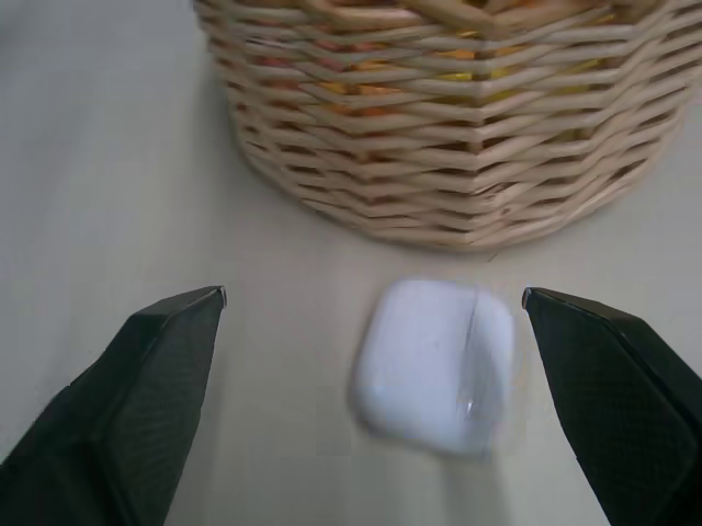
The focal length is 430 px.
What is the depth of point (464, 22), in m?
0.103
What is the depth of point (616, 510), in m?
0.068
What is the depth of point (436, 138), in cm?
13.1
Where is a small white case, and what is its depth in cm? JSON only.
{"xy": [432, 380], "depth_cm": 13.8}
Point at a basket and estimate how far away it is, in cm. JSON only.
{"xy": [472, 132], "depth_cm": 12.5}
